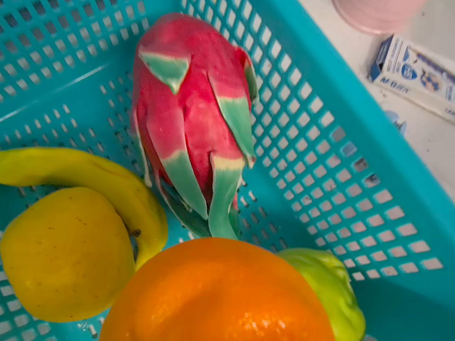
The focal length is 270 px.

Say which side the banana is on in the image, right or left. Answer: Left
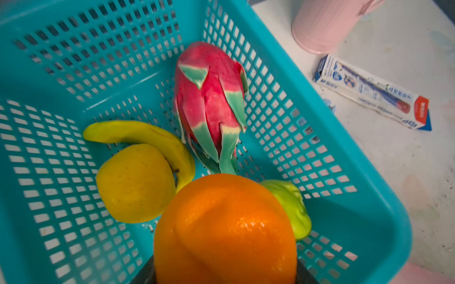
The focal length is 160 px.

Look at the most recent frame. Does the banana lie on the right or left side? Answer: Left
